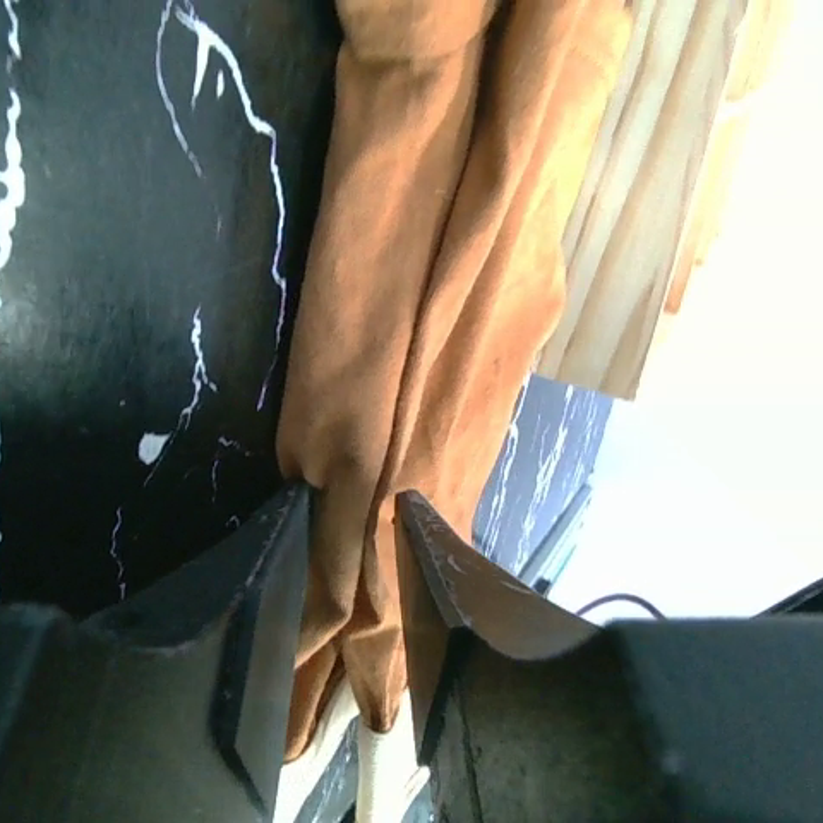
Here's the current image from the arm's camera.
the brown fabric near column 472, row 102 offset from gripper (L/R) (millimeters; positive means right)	23
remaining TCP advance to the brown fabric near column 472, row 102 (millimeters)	38
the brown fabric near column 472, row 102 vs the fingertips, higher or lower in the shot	higher
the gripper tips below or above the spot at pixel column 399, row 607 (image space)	above
